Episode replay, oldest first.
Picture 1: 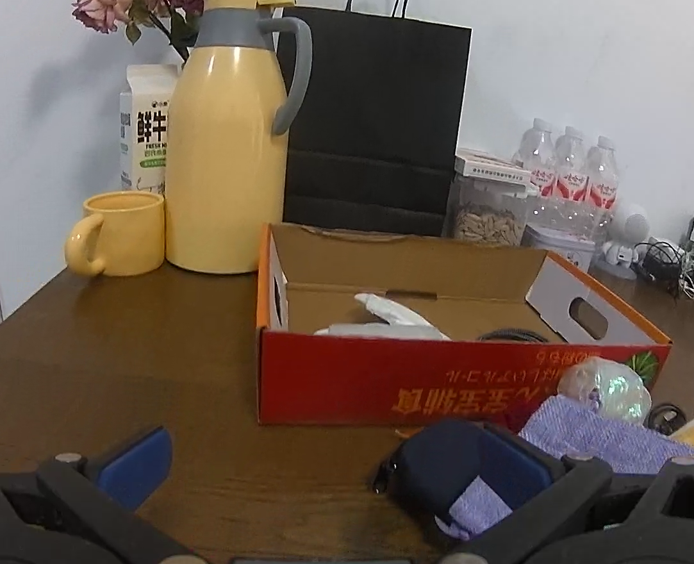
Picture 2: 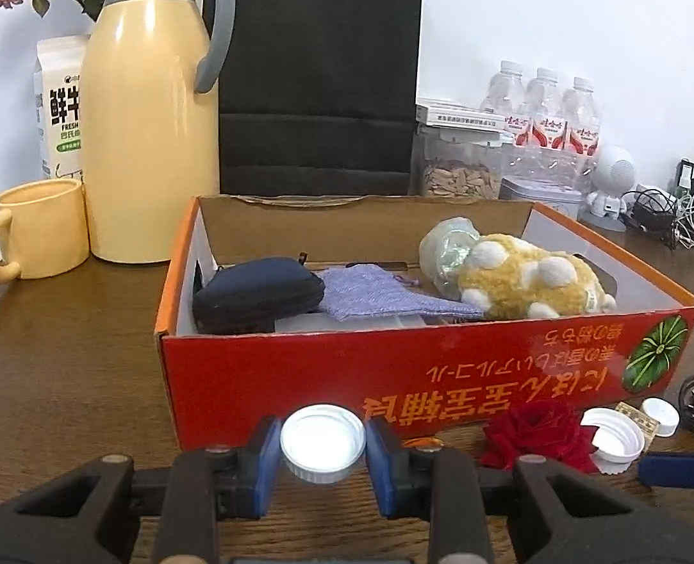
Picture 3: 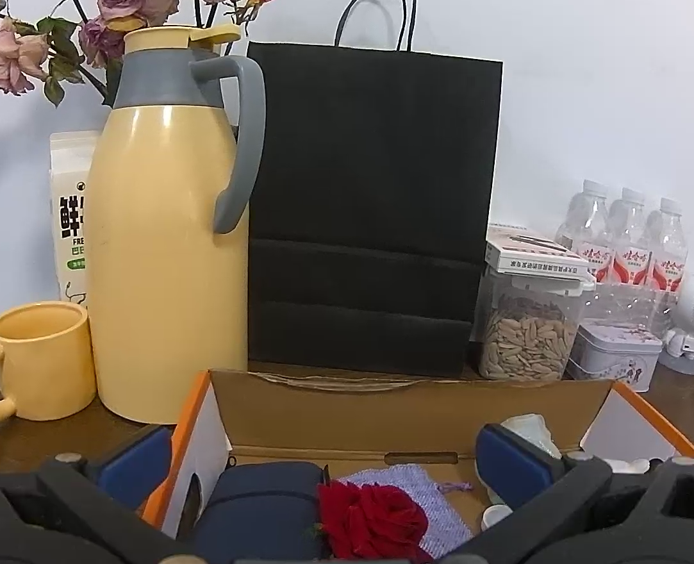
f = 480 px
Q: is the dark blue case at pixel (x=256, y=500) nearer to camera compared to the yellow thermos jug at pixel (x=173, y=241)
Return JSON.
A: {"result": true}
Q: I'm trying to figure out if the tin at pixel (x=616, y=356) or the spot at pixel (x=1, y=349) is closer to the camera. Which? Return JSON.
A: {"result": "spot at pixel (x=1, y=349)"}
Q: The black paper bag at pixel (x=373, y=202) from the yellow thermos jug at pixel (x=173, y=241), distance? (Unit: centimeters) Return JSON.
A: {"result_cm": 20.9}
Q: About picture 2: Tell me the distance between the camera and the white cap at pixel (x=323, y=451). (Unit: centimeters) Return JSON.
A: {"result_cm": 12.9}
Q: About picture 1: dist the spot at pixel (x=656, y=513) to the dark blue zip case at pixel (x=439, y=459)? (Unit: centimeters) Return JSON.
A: {"result_cm": 18.0}
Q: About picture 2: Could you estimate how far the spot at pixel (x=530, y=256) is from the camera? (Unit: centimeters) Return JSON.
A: {"result_cm": 29.9}
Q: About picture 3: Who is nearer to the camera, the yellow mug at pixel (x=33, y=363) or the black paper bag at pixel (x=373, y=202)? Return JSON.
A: {"result": "yellow mug"}
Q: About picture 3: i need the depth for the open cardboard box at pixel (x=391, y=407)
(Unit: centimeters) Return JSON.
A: {"result_cm": 33.5}
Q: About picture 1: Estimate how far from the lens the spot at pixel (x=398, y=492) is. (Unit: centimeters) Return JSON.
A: {"result_cm": 25.2}
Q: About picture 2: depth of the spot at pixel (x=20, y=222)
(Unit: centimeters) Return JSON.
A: {"result_cm": 35.9}
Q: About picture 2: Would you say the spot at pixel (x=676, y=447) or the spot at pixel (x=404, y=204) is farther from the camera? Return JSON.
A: {"result": "spot at pixel (x=404, y=204)"}
